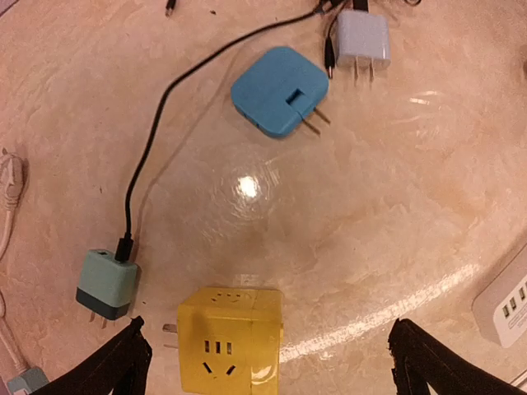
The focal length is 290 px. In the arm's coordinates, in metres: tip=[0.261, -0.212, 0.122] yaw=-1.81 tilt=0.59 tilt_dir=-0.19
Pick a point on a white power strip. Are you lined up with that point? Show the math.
White power strip: pixel (500, 306)
Where the gripper would land: (271, 296)
Error right in the image ≈ 0.179 m
Error up in the image ≈ -0.028 m
Image right, in the arm's axes = (cos(yaw), sin(yaw)) = (cos(-1.81), sin(-1.81)) = (-0.237, -0.972)
Image up, in the arm's axes = (-sin(yaw), cos(yaw)) = (0.972, -0.237)
Move = error right * image right + error up * image up = 0.179 * (-0.237, -0.972) + (-0.028) * (0.972, -0.237) = (-0.070, -0.167) m
New position = tip + move = (0.261, -0.212) + (-0.070, -0.167) = (0.191, -0.379) m
Length of the move = sqrt((-0.070)^2 + (-0.167)^2) = 0.181 m
Lined up (within 0.02 m)? 0.181 >= 0.02, so no
